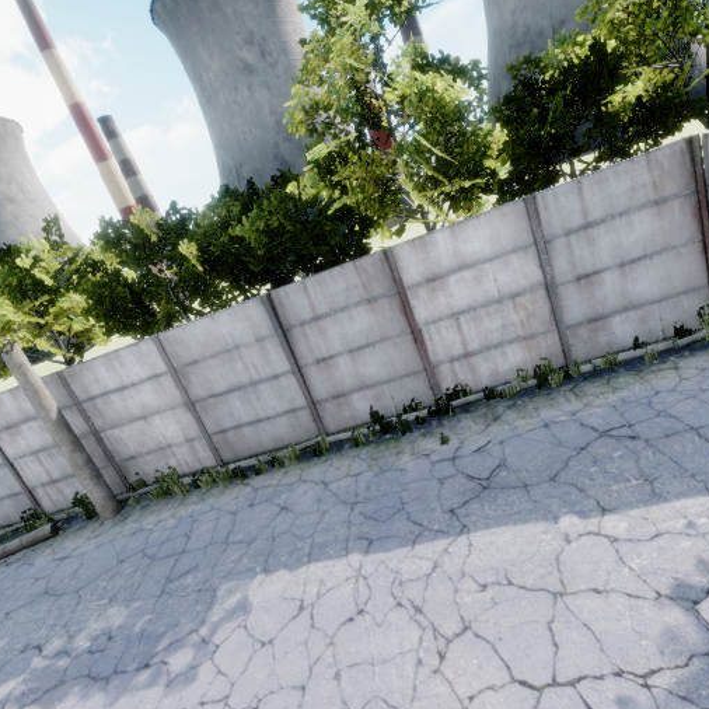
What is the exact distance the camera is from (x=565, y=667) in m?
4.43

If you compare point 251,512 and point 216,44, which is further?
point 216,44

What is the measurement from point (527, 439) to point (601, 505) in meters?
2.00

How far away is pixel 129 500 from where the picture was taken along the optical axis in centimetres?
1144

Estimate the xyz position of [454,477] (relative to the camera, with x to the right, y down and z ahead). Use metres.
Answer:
(1.72, 2.11, 7.77)

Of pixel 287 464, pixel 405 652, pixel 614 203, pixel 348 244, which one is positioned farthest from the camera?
pixel 348 244

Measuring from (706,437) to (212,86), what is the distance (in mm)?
81285

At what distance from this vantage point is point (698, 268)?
8.93m

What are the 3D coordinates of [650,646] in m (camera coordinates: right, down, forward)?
(2.83, 2.79, 4.35)

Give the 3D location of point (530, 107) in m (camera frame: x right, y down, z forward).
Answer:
(4.32, -6.09, 11.09)

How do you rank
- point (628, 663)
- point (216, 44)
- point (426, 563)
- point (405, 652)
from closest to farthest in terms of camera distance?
point (628, 663) → point (405, 652) → point (426, 563) → point (216, 44)

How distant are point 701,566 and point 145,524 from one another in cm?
1014

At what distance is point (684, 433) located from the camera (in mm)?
6784

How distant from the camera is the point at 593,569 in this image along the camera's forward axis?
5287 mm

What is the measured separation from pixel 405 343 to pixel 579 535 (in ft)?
17.4

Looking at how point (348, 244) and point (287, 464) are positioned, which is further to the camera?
point (348, 244)

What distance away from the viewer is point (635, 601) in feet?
15.7

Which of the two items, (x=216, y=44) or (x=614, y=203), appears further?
(x=216, y=44)

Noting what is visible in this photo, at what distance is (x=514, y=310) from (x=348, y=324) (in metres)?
3.59

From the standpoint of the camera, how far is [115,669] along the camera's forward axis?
6.47 meters

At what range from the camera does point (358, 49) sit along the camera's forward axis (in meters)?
11.0

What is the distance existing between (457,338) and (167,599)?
24.3ft

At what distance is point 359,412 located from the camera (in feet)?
35.1
